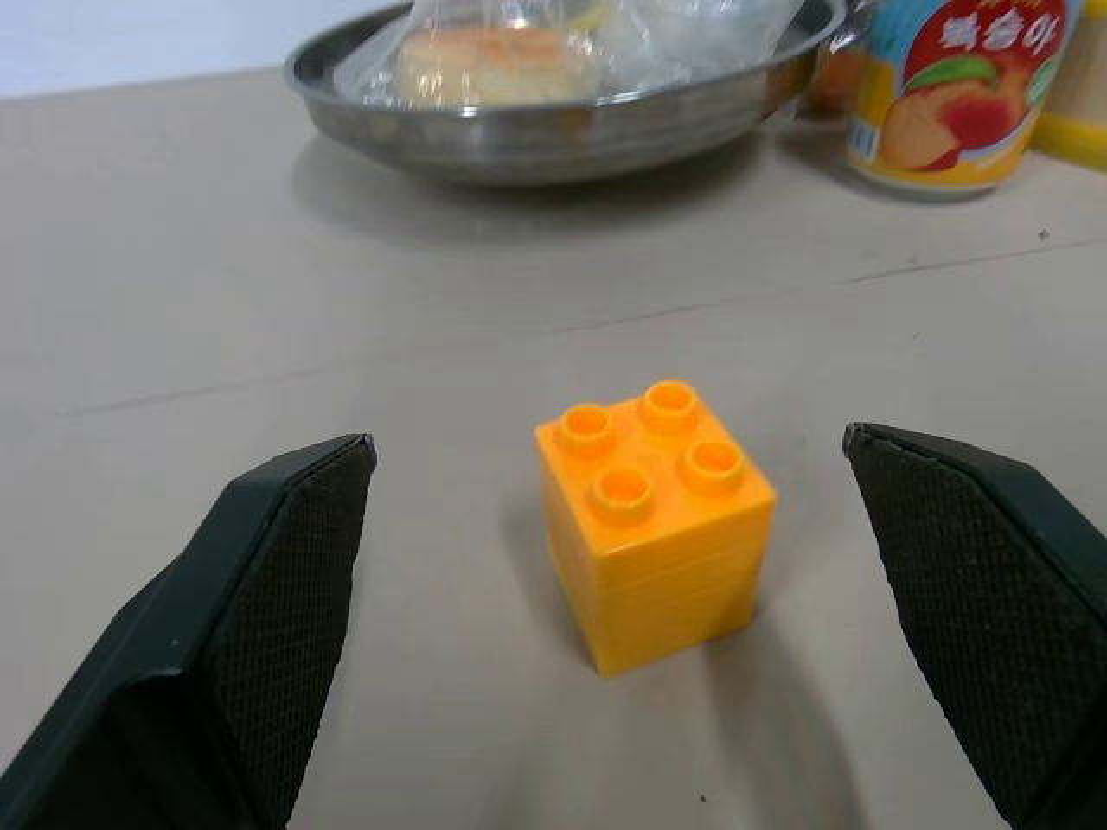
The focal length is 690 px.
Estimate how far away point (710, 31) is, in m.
0.284
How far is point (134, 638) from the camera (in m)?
0.057
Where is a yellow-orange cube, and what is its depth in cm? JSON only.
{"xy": [656, 524], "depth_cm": 10.8}
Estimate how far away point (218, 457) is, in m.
0.178
